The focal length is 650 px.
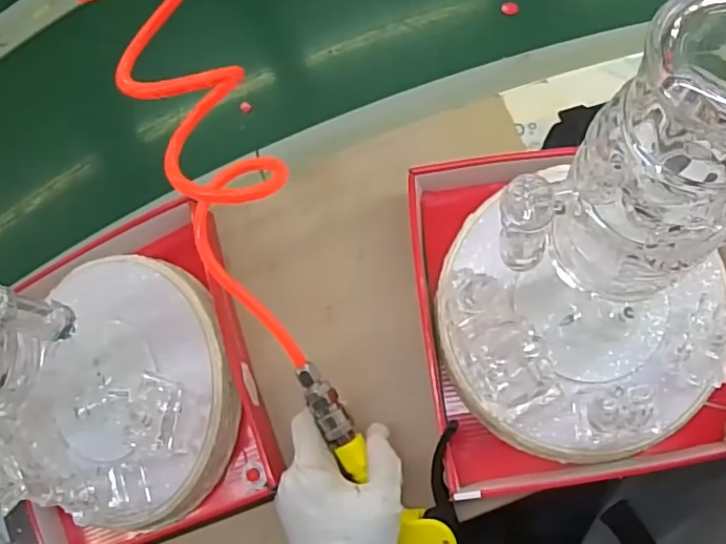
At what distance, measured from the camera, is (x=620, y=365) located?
0.40 m

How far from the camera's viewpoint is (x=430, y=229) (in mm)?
488

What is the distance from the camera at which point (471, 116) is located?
520mm

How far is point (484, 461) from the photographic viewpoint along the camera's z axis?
0.45m

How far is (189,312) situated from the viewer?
47.8 cm

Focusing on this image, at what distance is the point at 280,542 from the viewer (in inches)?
18.51

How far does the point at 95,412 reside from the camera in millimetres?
468

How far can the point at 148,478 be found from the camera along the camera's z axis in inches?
17.81

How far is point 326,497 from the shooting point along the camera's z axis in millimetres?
413
